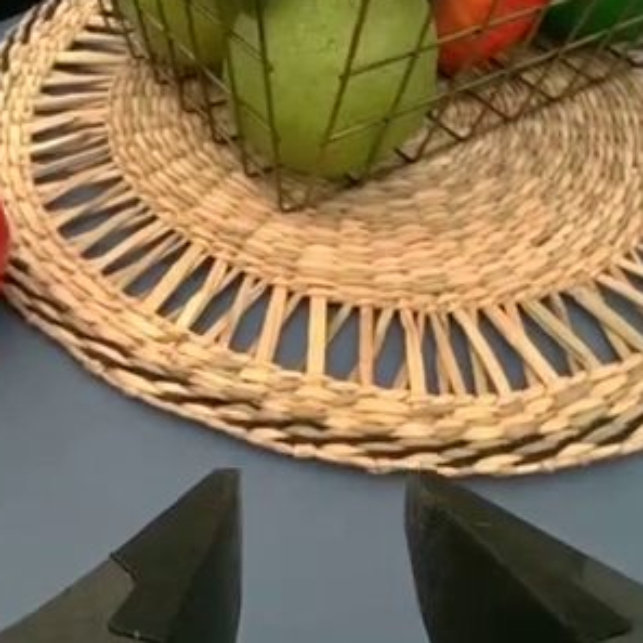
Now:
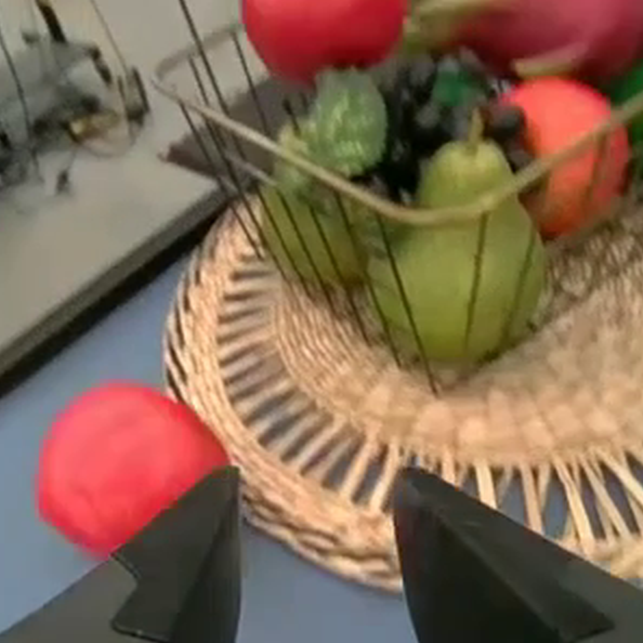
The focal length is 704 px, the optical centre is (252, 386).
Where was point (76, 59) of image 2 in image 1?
out of view
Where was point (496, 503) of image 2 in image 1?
[326, 339]
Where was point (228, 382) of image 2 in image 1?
[37, 158]
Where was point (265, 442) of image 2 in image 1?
[66, 232]
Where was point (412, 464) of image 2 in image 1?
[238, 282]
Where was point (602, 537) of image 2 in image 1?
[436, 393]
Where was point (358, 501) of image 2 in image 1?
[164, 314]
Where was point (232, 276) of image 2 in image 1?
[70, 44]
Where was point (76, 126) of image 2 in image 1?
out of view
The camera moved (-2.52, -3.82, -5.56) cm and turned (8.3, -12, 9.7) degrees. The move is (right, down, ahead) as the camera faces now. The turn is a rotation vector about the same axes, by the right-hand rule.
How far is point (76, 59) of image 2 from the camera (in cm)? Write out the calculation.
Same point in image 1: out of view, so can't triangulate
Depth ≈ 273.6 cm
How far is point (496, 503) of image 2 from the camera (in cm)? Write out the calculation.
Same point in image 1: (326, 339)
Lens distortion: small
Without the rotation = (326, 339) rotated by (-8.3, 12, -9.7) degrees = (479, 416)
Shift in y = 416 - 503 = -87 px
Pixels from centre = 416 - 386 = 30 px
Depth = (focal length * move down - pixels from centre * move ahead) / shift = (704 * (-3.82) - 30 * (-5.56)) / (-87) = (-2689.28 - (-166.8)) / (-87) = -2522.48 / (-87) = 29.0 cm
